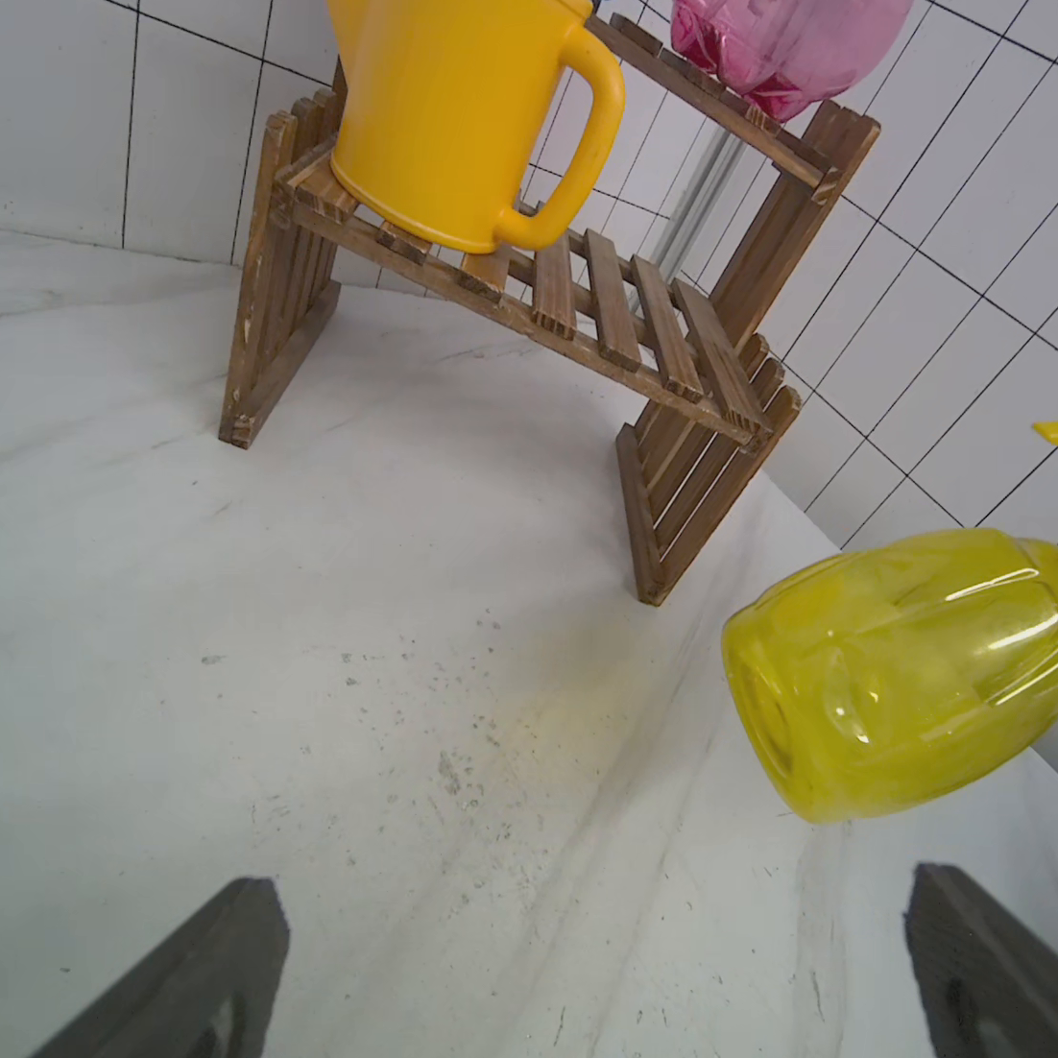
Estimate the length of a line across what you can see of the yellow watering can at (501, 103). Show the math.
Real span ≈ 12.8 cm
Edges: (346, 103), (623, 103)
Span in pixels = 623 − 346 = 277 px
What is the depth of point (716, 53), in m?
0.353
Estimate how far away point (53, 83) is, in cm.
38.8
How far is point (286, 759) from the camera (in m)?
0.264
